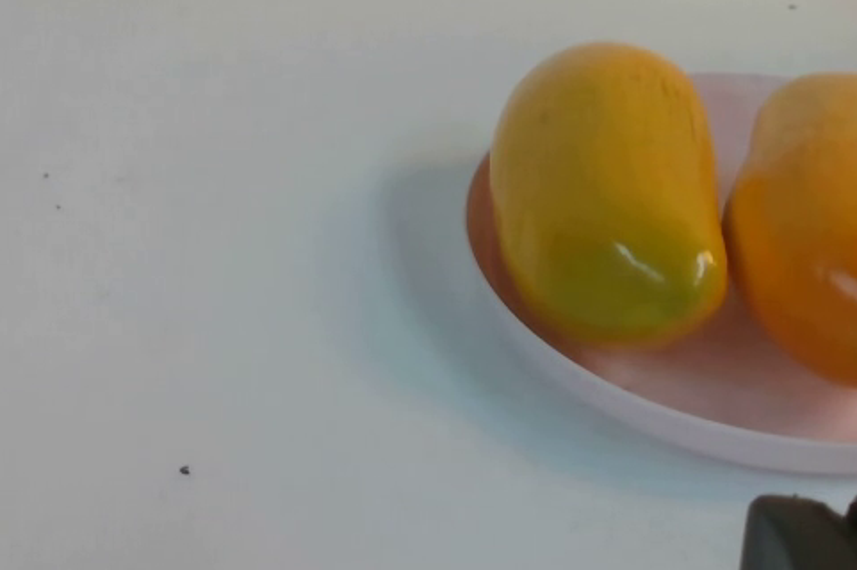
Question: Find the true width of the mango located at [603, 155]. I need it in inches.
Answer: 2.5 in

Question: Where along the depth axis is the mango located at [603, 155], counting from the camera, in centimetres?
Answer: Its depth is about 28.6 cm.

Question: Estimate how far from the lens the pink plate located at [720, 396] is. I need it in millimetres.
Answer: Its depth is about 294 mm.

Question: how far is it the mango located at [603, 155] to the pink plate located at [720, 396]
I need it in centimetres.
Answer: About 7.3 cm, straight-line.

